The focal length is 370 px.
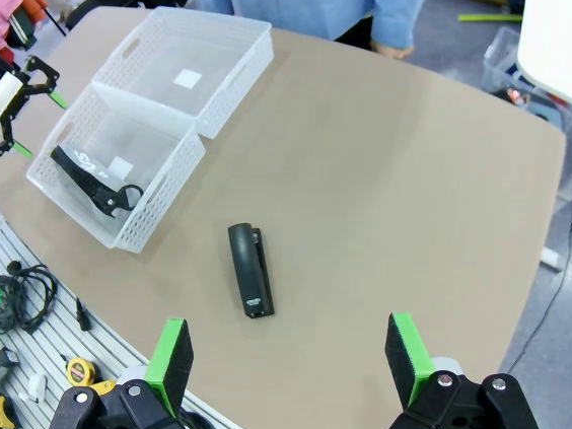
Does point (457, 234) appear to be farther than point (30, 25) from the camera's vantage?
No

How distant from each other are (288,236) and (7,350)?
2.378 ft

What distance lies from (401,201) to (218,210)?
0.257m

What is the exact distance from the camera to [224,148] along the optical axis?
22.22 inches

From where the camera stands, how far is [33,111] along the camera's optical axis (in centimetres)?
74.1

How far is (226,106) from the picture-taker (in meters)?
0.561

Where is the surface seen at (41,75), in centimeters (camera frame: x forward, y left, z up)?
(79.6, 66.7, 38.2)

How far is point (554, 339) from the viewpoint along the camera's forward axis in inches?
42.83

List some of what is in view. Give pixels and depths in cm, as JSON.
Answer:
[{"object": "stapler", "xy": [249, 270], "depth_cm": 43.8}]

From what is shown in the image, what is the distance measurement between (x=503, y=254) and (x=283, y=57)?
0.478 meters

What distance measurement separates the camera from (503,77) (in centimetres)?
147.9

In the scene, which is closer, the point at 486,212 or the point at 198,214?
the point at 486,212

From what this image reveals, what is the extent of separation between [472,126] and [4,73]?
64.9 centimetres

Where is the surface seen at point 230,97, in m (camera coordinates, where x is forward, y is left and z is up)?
(0.556, 0.087, 0.184)

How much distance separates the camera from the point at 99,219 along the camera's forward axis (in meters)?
0.563

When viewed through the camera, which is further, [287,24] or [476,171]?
[287,24]

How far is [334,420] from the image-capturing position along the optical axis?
39.2 centimetres

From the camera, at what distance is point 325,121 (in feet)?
1.787
